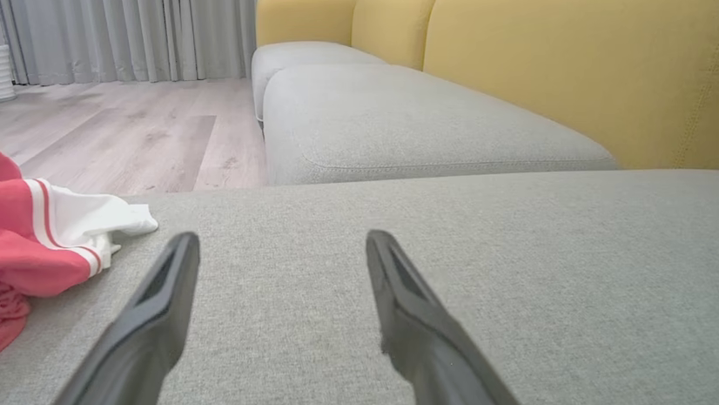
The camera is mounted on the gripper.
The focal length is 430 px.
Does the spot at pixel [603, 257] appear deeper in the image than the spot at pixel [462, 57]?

no

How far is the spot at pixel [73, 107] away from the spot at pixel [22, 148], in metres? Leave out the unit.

0.88

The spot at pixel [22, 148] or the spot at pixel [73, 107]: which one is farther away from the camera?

spot at pixel [73, 107]

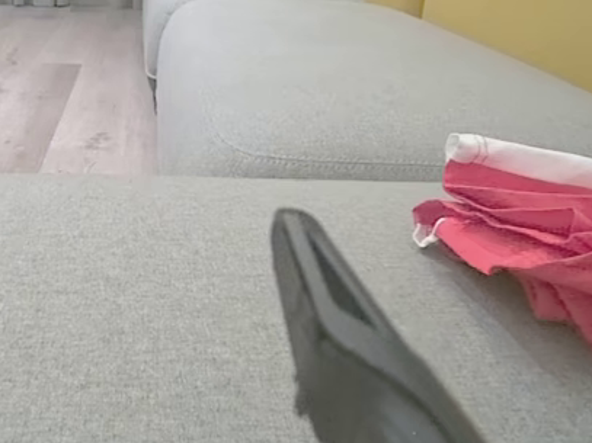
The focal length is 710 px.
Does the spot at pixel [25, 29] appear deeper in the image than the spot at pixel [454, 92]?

yes

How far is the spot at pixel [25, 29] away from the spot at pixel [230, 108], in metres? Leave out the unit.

2.38

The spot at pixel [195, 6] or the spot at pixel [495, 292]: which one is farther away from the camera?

spot at pixel [195, 6]

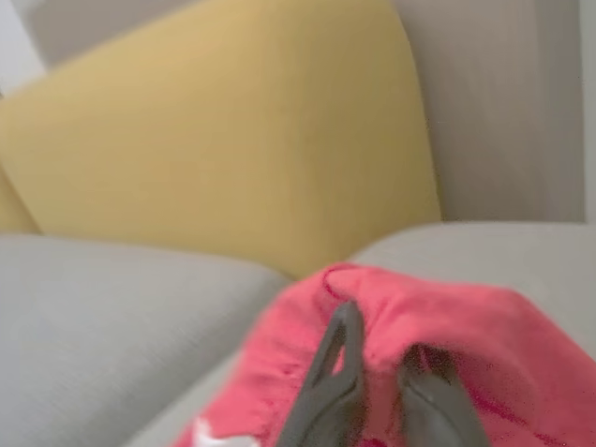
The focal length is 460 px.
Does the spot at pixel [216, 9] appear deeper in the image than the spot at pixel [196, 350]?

yes

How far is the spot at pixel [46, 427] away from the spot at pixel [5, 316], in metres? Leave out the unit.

0.27

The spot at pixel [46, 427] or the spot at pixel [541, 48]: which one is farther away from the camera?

spot at pixel [541, 48]

